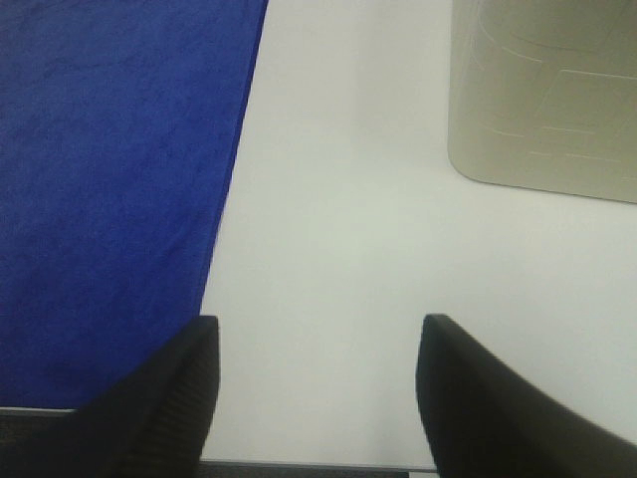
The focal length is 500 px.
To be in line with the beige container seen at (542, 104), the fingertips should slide 15.4 cm right.
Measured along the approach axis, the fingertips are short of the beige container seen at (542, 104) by 23.5 cm.
